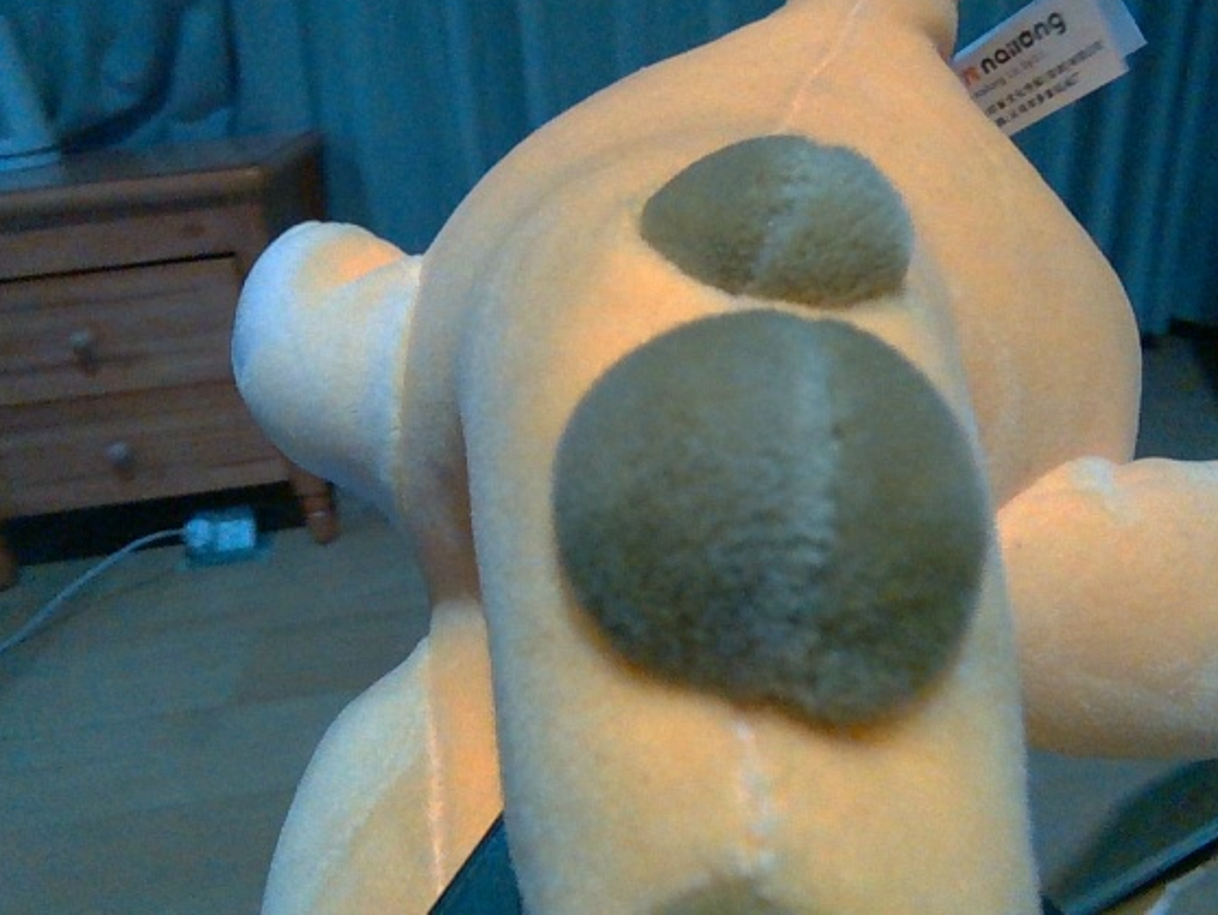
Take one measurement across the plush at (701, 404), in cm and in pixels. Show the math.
Physical size ≈ 13.6 cm
Endpoints: (269, 430), (1138, 378)
Size in the image = √((1138 - 269)² + (430 - 378)²) = 871 px
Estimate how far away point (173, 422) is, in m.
1.053
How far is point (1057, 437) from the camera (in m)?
0.120
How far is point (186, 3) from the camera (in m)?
1.218
